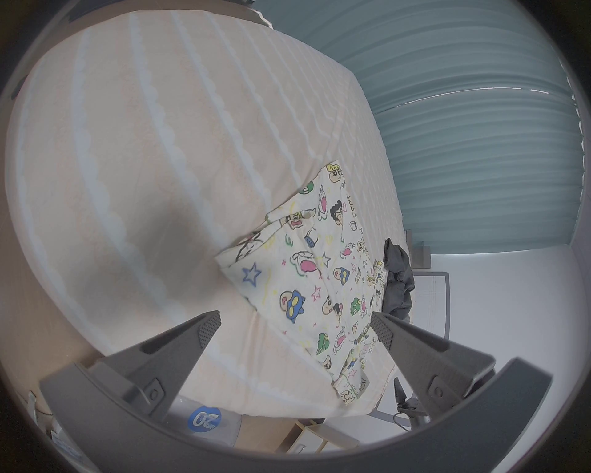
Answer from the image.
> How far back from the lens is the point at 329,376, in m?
approx. 0.290 metres
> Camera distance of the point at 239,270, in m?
approx. 0.153 metres
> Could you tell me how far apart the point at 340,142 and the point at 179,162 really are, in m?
approx. 0.409 metres
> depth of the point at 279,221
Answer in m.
approx. 0.202 metres
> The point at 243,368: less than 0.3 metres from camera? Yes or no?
yes
